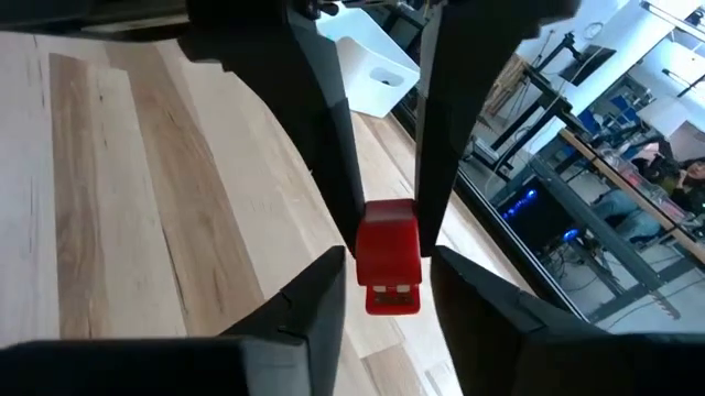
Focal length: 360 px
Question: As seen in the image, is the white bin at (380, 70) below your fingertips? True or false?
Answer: False.

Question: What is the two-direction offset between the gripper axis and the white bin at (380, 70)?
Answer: Move 0.5 in right and 1.9 in up.

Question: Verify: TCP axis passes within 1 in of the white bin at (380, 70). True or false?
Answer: False

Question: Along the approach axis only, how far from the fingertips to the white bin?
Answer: Around 14.1 in forward.

